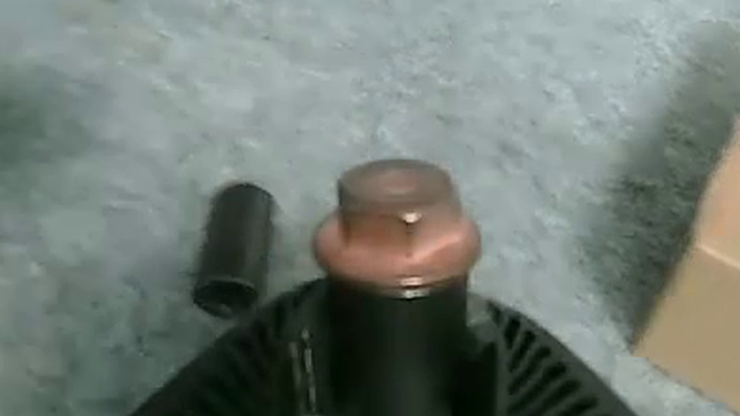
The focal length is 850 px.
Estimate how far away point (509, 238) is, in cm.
26.0
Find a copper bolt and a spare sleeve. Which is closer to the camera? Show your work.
Copper bolt: pixel (397, 225), depth ≈ 9.5 cm
Spare sleeve: pixel (232, 247), depth ≈ 22.8 cm
Comparison: 9.5 < 22.8
Answer: copper bolt
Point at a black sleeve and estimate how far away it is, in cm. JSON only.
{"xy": [393, 382], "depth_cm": 10.3}
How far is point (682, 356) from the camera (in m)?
0.226
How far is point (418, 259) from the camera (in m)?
0.097
